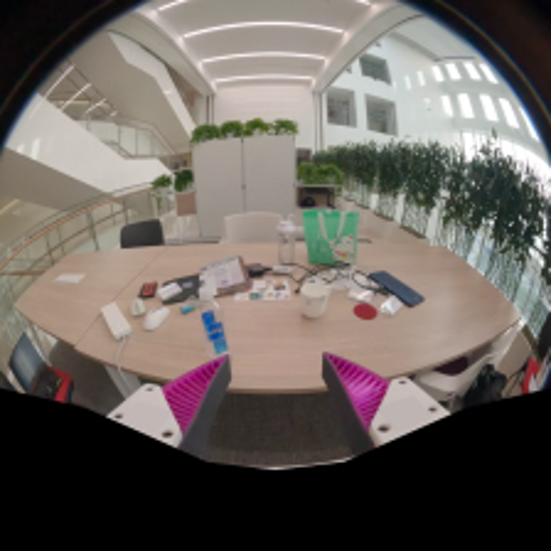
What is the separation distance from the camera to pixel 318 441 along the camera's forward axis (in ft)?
3.338

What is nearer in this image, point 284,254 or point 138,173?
point 284,254

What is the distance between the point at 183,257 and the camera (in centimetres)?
118.0

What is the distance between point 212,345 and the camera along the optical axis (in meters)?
0.509

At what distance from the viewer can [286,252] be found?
3.351 ft

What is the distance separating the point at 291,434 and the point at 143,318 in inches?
43.92

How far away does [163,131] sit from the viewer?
4.820m

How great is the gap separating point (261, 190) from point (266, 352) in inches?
114.95

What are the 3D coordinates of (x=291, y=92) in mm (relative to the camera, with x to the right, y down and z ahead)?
(575, -7164, 6092)

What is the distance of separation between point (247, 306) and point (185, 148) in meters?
7.782

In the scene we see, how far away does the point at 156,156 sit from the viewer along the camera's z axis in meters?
4.732

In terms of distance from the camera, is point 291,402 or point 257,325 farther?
point 291,402

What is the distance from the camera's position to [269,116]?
656.1 centimetres

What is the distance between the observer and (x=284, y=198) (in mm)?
3128

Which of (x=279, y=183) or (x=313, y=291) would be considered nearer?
(x=313, y=291)

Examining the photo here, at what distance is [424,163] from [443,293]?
8.702 feet

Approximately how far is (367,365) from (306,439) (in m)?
0.963

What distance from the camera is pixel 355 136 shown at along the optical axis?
19.677 ft

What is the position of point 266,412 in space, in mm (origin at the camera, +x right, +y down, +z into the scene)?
(-68, 937, 1244)

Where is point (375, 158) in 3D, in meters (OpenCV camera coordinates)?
(1.959, -2.307, 3.502)

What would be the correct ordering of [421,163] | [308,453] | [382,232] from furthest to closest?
[382,232], [421,163], [308,453]

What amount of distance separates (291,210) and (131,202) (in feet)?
12.311

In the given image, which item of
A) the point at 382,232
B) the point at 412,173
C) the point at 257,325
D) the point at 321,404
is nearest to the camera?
the point at 257,325
